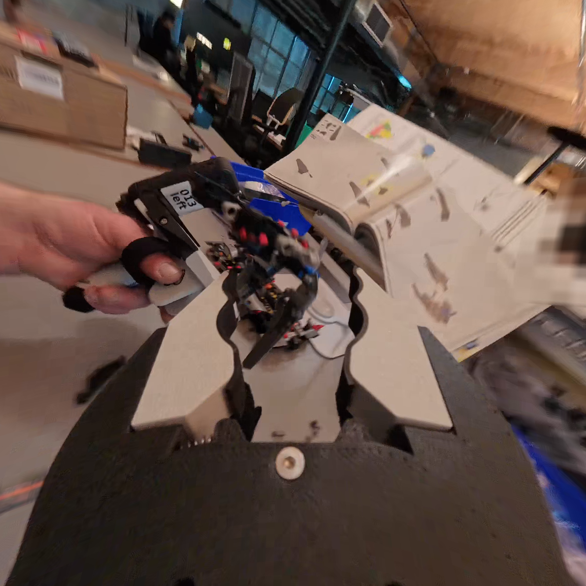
Between the spot at (302, 363) and the spot at (578, 165), the one closer to the camera is the spot at (302, 363).
Between the spot at (394, 421) and the spot at (381, 32), the one closer to the camera is the spot at (394, 421).
Between the spot at (569, 17) and the spot at (104, 89), the one closer to the camera is the spot at (104, 89).
The image puts the spot at (498, 302) at a depth of 14 inches.
A straight line from the spot at (578, 165) to the spot at (381, 32) would be 176 inches long.
